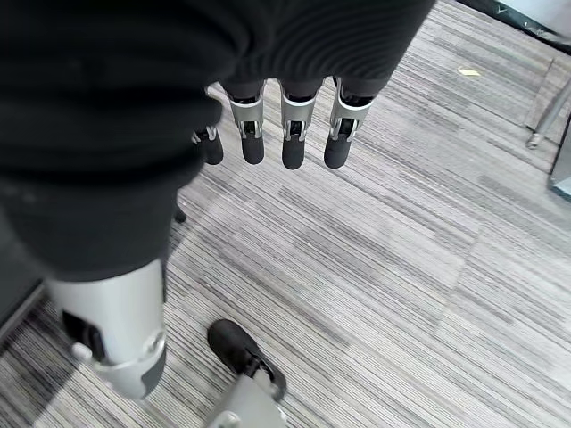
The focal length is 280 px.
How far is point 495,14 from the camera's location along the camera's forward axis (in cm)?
88.1

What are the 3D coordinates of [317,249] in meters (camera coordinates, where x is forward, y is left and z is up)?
(0.614, -0.099, -0.047)

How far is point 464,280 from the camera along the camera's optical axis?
58.9 cm

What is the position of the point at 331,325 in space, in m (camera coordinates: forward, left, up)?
(0.558, -0.117, -0.192)

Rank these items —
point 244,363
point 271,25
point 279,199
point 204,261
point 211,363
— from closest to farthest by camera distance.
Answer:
point 271,25 → point 244,363 → point 211,363 → point 204,261 → point 279,199

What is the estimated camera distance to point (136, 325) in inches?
3.20

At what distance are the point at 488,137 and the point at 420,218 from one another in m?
0.310

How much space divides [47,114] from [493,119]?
3.168 feet

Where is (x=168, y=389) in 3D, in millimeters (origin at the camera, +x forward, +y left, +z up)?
(521, 191, -297)

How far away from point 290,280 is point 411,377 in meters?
0.285

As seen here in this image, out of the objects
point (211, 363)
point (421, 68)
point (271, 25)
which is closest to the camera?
point (271, 25)

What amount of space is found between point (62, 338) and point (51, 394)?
9.8 centimetres

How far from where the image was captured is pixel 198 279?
1.952ft

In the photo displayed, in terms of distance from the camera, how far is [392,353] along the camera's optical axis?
540 millimetres

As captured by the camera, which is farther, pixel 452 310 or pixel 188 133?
pixel 452 310

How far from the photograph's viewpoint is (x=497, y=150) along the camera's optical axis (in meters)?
0.705

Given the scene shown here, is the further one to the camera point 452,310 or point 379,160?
point 379,160

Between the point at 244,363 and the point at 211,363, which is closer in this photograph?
the point at 244,363

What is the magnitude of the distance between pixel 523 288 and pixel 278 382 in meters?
0.536

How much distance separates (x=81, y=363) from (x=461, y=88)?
111.6 centimetres

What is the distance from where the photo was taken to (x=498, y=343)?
0.547 m

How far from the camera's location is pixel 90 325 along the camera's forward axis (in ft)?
0.246

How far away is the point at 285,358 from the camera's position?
1.763 ft
